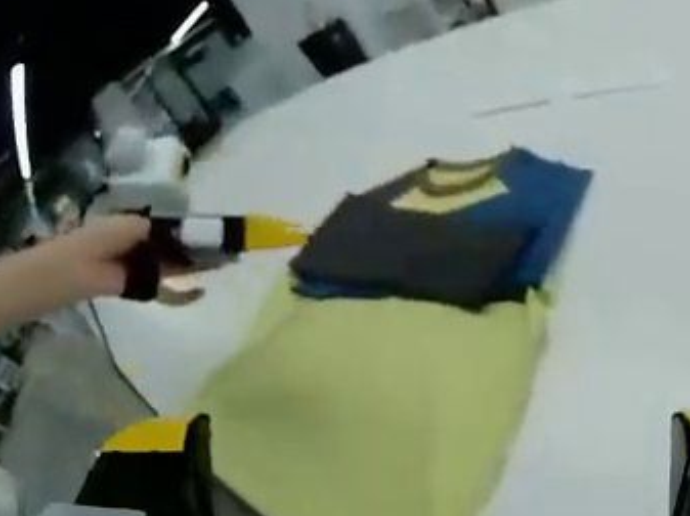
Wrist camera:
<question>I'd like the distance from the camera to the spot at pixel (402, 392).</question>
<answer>Roughly 319 millimeters</answer>
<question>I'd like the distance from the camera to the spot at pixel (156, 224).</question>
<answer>Roughly 338 millimeters</answer>
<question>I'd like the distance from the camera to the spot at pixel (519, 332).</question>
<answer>Roughly 291 millimeters</answer>
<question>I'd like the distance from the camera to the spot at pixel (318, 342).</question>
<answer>Roughly 427 millimeters</answer>
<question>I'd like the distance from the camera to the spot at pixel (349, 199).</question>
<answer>Roughly 600 millimeters</answer>
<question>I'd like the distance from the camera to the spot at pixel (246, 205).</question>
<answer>Roughly 927 millimeters</answer>
